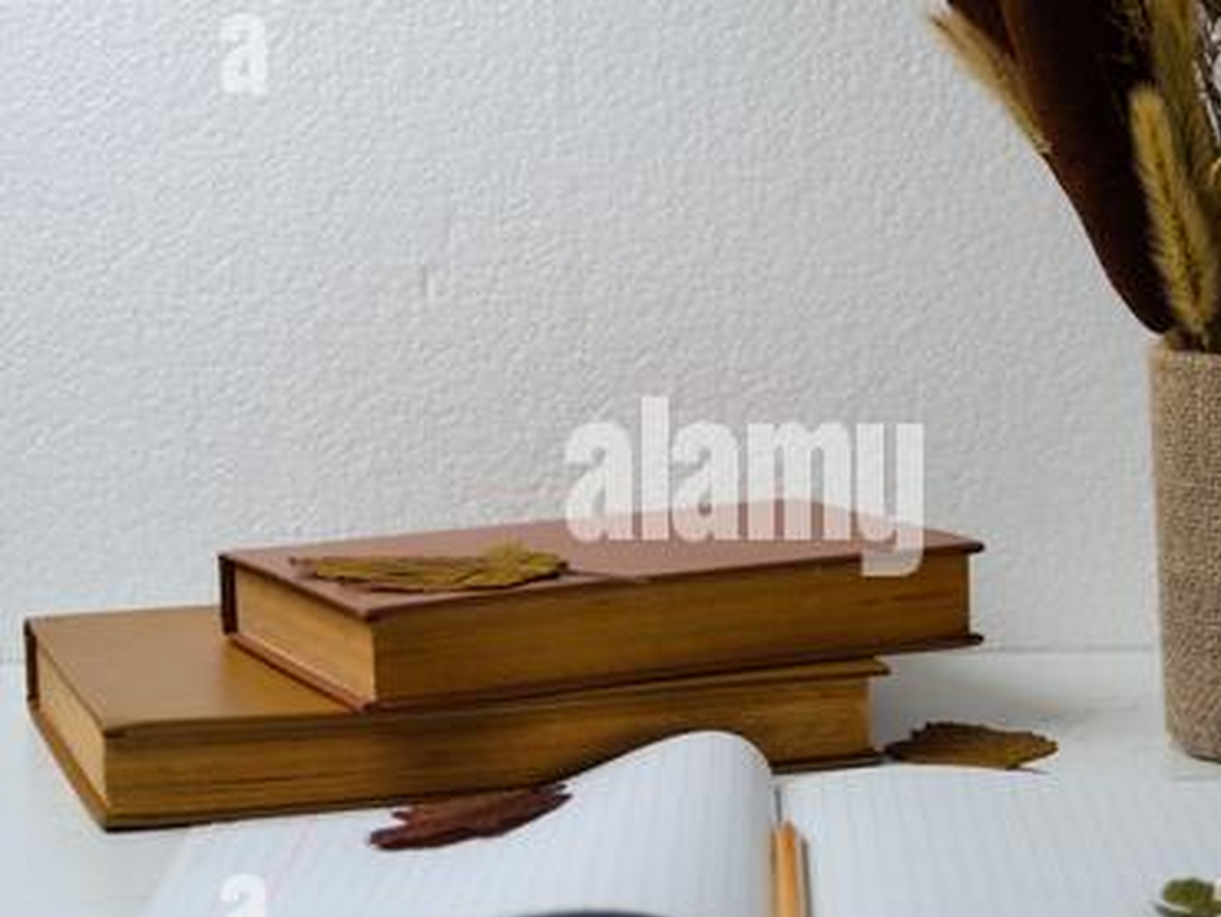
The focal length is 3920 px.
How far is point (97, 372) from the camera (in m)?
1.363
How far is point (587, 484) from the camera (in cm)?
136.6
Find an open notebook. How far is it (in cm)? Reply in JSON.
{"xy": [861, 885], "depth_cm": 102.0}
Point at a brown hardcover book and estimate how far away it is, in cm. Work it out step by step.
Location: (325, 753)
Edge pixels: (34, 713), (868, 726)
Size in the image = √((868 − 34)² + (726 − 713)²) = 834 px
Real size ≈ 24.7 cm
Depth = focal length × real size / size in the image = 3920 × 24.7 / 834 = 116.1 cm
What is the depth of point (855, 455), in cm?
136.4
